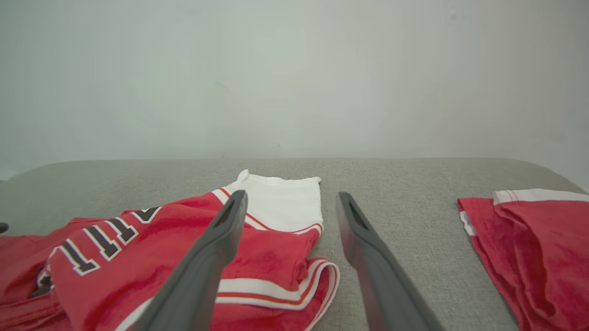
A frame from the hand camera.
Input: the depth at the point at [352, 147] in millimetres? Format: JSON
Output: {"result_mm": 636}
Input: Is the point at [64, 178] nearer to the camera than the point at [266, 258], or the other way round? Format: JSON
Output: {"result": "point at [266, 258]"}
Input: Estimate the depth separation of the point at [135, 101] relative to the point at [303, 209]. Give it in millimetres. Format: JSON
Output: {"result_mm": 376}
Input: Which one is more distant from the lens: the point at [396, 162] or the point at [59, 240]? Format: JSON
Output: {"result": "point at [396, 162]"}
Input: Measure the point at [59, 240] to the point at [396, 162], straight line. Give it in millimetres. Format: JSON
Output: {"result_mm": 431}
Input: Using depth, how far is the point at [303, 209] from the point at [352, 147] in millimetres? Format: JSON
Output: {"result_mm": 428}
